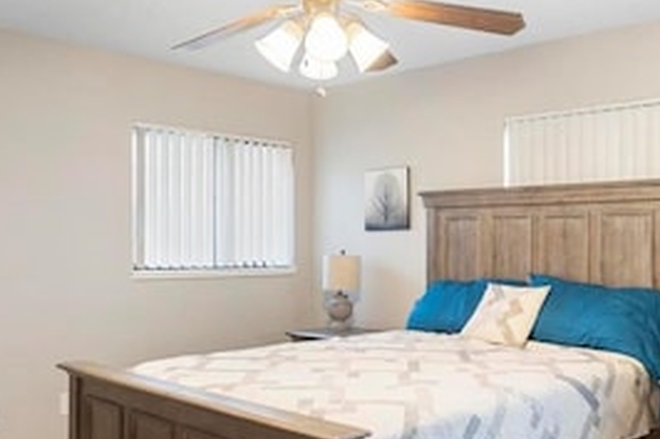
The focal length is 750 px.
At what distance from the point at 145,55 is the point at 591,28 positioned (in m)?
2.65

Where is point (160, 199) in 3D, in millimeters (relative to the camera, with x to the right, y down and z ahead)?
(-1052, -111, 4976)

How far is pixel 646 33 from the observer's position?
3.77m

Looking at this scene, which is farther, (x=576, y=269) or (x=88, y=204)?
(x=88, y=204)

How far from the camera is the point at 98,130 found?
4.68 m

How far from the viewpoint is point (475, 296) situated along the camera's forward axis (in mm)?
4173

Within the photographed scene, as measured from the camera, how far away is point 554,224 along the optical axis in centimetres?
406

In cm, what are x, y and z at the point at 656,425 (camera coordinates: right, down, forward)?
(155, 97, 333)

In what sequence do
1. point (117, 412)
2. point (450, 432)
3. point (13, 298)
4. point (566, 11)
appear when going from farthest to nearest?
point (13, 298) → point (566, 11) → point (117, 412) → point (450, 432)

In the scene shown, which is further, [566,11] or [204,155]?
[204,155]

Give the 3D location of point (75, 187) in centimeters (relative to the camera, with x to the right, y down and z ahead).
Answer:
(-144, -17, 459)

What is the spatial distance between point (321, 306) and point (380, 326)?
0.66 metres

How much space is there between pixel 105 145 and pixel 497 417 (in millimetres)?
3123

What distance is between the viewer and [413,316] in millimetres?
4407

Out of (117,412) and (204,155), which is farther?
(204,155)

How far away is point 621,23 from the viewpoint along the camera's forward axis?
3.82m

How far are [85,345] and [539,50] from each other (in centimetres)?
315

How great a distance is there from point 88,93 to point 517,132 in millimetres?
2522

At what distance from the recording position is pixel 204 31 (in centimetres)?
417

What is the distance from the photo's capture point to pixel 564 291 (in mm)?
3759

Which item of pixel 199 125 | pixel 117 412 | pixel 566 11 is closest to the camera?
pixel 117 412

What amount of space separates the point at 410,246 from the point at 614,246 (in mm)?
1548

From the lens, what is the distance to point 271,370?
9.89 ft
